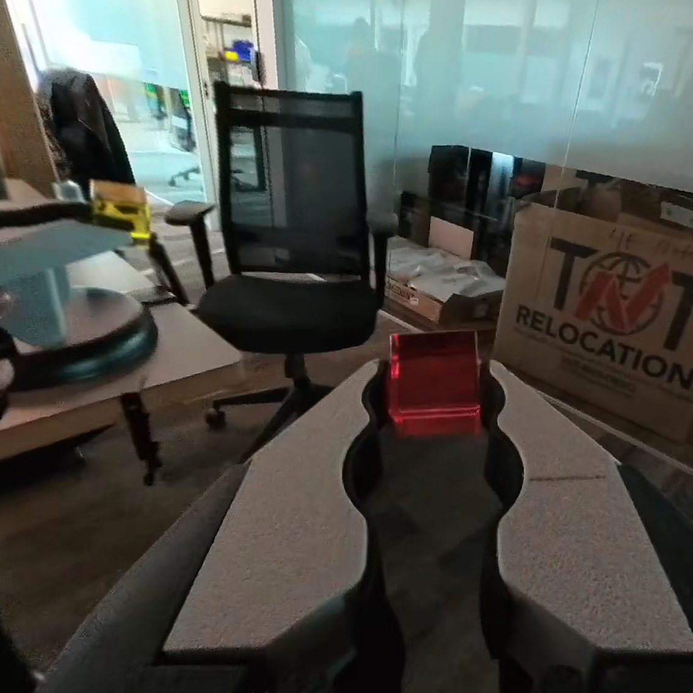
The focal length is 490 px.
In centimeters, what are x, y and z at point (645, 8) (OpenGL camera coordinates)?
(92.2, 100.6, -149.0)

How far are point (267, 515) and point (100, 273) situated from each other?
3.061 feet

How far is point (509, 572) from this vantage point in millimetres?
66

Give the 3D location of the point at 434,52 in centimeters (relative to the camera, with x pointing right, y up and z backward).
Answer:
(41.1, 119.7, -220.0)

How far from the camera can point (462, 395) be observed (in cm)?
12.8

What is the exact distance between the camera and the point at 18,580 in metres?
1.364

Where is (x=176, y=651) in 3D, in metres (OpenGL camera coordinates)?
(-0.021, -0.040, -0.064)

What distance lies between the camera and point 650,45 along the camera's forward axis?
1.495 m

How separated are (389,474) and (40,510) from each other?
3.373 ft

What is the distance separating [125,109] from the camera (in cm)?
493.0

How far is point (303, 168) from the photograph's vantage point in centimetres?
173.1

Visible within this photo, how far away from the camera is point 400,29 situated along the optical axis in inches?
92.05

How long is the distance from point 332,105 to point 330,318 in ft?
2.250

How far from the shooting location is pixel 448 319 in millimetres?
2601

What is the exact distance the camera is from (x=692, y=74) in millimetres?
1412
